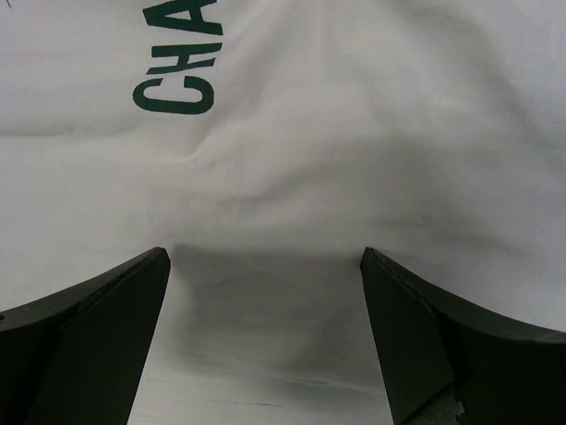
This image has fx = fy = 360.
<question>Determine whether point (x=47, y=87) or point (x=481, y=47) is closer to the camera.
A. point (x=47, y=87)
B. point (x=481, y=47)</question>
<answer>B. point (x=481, y=47)</answer>
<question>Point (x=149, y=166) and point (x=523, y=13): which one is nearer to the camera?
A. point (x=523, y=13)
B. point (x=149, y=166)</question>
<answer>A. point (x=523, y=13)</answer>
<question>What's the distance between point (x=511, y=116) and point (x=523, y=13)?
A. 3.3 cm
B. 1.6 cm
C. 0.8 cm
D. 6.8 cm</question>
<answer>A. 3.3 cm</answer>
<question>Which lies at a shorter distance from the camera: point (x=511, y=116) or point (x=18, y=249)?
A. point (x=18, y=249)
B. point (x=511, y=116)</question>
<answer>B. point (x=511, y=116)</answer>
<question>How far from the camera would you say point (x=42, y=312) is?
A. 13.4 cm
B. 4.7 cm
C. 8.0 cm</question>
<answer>C. 8.0 cm</answer>
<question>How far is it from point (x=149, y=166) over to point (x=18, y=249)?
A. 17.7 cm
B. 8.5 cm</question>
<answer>B. 8.5 cm</answer>
